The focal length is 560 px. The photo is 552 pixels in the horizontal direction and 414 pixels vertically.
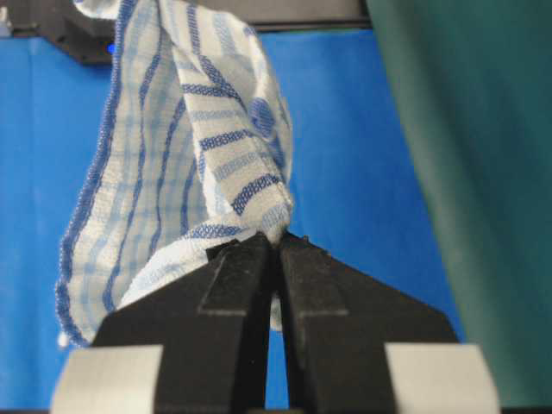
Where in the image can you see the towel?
[185, 147]

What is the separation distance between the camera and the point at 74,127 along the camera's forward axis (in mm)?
417

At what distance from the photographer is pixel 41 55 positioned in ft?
1.396
